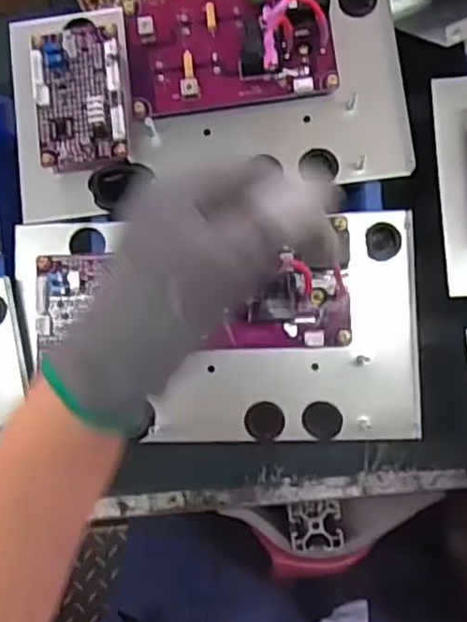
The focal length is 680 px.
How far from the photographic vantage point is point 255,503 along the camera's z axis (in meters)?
0.53

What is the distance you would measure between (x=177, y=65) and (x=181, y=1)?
46 millimetres

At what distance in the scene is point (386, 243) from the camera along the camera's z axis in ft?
1.48

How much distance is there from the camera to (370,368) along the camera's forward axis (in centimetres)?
44.5

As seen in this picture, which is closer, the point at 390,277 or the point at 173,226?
the point at 173,226

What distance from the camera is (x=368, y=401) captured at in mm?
444

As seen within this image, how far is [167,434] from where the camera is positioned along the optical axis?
44.7 cm

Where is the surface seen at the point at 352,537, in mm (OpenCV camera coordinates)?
(95, 181, 552)

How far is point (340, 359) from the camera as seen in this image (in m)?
0.44

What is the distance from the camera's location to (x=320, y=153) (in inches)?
18.00

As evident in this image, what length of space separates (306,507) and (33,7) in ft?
1.59

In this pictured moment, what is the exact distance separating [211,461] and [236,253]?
0.988 ft

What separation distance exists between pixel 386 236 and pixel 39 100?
9.72 inches

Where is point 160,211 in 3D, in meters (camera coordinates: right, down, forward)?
(-0.029, -0.039, 0.267)

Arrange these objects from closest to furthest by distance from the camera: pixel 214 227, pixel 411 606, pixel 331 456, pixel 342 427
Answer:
pixel 214 227, pixel 342 427, pixel 331 456, pixel 411 606

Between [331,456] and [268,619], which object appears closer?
[331,456]

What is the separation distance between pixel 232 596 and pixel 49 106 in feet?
1.39

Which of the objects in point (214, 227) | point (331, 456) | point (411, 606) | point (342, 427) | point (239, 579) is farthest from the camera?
point (411, 606)

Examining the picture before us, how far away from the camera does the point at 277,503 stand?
0.54 m

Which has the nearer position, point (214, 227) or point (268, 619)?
point (214, 227)

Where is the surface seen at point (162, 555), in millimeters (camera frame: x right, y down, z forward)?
(-66, 224, 623)

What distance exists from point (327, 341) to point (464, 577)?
55.7 centimetres

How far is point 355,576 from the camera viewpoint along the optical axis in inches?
34.59
